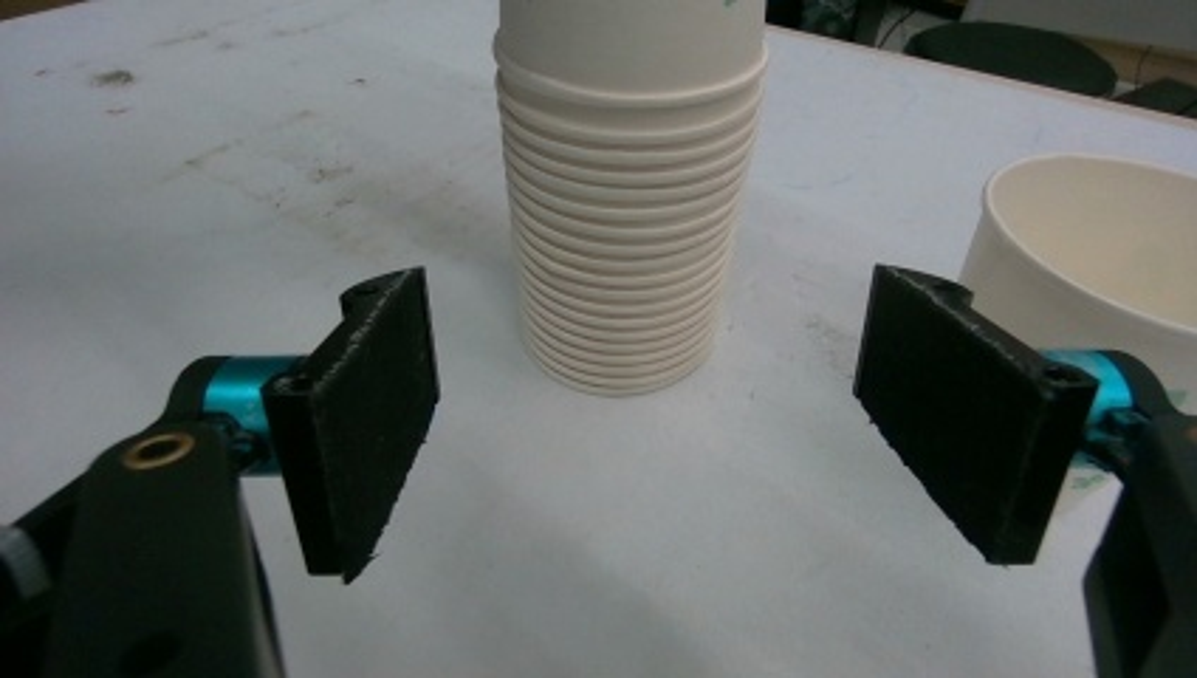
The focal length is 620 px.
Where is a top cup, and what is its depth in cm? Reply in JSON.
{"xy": [625, 52], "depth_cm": 13.2}
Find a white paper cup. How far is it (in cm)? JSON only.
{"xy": [1085, 300], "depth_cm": 12.6}
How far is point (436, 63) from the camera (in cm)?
41.1
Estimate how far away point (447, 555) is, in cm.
16.7
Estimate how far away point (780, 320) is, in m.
0.234
